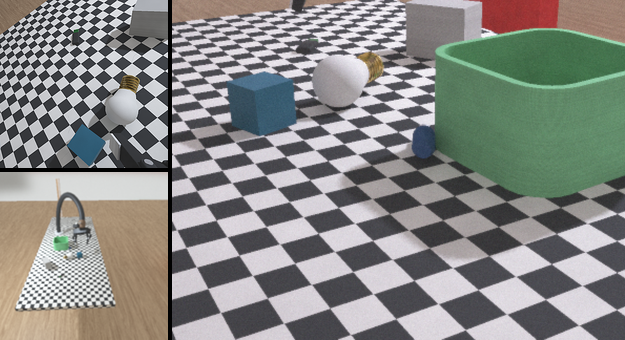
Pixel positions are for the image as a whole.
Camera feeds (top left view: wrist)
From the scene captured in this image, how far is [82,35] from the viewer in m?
0.324

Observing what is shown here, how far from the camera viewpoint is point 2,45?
1.220 ft

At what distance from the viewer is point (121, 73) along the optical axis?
261mm

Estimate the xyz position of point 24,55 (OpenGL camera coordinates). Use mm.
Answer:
(-164, 77, -332)

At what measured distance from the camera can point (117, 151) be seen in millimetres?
106

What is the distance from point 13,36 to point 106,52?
0.977 ft

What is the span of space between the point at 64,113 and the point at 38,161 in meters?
0.091

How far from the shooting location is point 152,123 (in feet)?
0.705

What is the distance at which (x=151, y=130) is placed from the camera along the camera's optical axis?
21.1 centimetres

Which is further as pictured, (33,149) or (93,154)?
(33,149)

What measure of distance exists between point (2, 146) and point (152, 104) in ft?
0.910

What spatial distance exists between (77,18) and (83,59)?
14.2cm

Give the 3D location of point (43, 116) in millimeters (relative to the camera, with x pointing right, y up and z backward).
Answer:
(-79, -63, -245)

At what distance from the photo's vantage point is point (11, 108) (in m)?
0.264

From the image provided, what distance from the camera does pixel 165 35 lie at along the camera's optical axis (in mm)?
272
